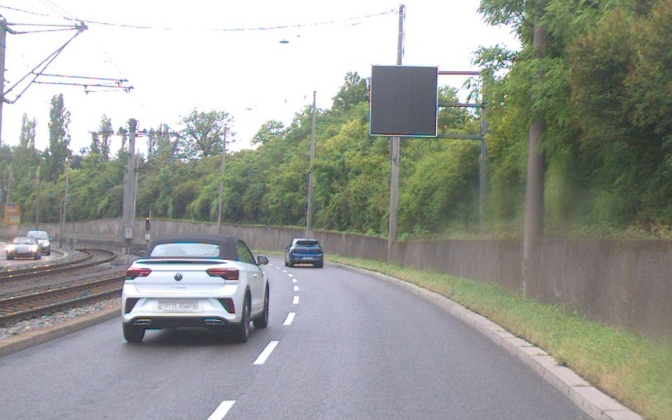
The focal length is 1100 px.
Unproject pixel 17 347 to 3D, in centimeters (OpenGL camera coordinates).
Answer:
(-411, -170, -1475)

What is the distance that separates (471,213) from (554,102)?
2081 centimetres

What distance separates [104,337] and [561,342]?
7430 millimetres

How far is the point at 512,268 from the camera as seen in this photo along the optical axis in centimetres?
2458

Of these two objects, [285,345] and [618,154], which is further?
[618,154]

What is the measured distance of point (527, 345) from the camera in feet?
46.7

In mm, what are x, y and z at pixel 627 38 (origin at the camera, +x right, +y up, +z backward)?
(4496, 2533, -16798)

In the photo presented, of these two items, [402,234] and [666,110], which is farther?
[402,234]

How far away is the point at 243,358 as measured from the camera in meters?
14.6

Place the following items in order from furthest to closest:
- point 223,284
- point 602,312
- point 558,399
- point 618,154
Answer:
point 618,154 > point 602,312 > point 223,284 > point 558,399

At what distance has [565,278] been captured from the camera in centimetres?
1921

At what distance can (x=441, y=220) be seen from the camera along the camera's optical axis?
4270 centimetres

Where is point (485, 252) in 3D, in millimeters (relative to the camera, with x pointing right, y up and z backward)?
(3965, -1054, -29029)

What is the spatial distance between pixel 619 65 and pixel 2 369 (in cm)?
957

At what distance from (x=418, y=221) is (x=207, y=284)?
122ft

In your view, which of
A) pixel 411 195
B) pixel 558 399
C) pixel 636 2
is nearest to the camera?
pixel 558 399

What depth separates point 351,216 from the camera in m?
77.0

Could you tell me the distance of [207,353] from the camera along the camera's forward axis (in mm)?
15051

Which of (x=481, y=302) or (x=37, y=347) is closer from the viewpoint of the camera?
(x=37, y=347)

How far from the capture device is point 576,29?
66.6ft

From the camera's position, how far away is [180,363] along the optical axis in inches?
541

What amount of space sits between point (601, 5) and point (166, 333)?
10.0 meters

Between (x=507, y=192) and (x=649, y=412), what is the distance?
84.0ft
